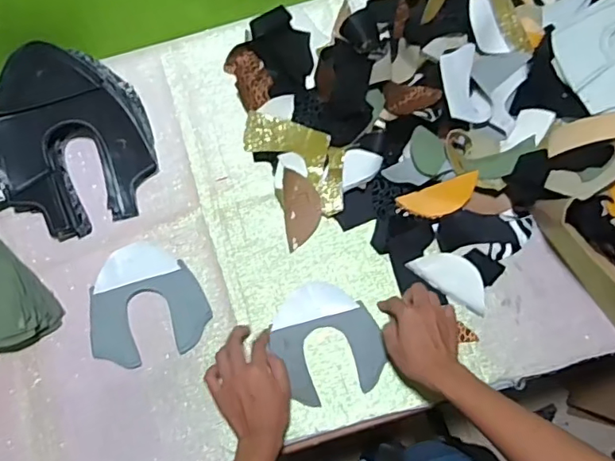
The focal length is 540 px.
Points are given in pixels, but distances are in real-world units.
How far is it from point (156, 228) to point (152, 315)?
0.117m

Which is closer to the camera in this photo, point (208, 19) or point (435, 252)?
point (435, 252)

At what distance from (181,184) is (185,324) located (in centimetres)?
19.6

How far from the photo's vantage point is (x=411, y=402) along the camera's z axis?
2.152ft

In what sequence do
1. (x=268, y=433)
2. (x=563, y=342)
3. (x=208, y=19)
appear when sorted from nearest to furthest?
(x=268, y=433) → (x=563, y=342) → (x=208, y=19)

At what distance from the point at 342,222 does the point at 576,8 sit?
455mm

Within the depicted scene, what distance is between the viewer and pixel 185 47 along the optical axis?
0.817 metres

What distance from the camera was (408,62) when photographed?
765 millimetres

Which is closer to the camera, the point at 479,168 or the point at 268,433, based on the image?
the point at 268,433

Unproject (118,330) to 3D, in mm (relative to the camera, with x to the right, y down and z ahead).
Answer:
(-244, 130, 696)

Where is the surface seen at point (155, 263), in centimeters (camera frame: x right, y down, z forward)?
(-20.0, 4.4, 70.8)

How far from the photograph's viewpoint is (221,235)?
73.0 cm

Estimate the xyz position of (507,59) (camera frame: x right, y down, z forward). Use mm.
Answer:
(274, -234, 744)

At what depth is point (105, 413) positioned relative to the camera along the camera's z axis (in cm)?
67.4

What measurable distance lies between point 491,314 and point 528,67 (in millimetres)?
344

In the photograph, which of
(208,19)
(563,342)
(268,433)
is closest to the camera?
(268,433)

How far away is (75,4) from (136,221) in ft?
0.935

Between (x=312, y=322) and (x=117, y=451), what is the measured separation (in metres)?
0.290

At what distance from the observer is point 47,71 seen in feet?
2.312

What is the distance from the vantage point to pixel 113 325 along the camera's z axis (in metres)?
0.698

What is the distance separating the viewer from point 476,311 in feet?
2.235

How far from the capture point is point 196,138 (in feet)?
2.542

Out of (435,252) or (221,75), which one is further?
(221,75)
